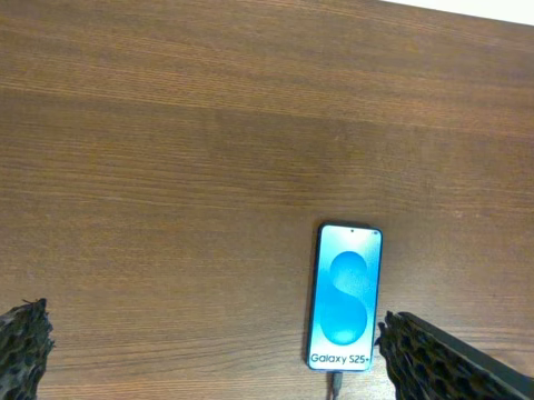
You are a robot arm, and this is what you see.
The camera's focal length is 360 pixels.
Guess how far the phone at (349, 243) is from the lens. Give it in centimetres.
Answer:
40 centimetres
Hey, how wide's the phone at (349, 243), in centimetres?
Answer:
7 centimetres
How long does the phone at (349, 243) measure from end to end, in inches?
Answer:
6 inches
